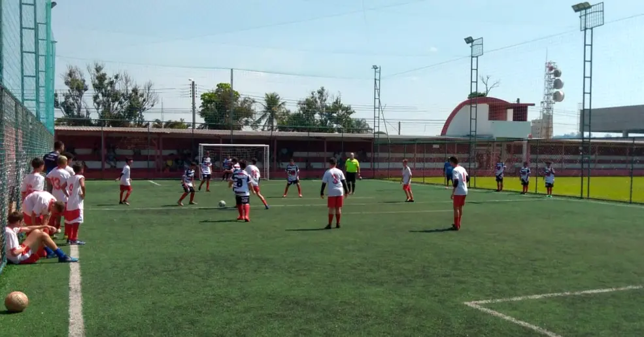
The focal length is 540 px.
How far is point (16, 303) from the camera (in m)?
5.99
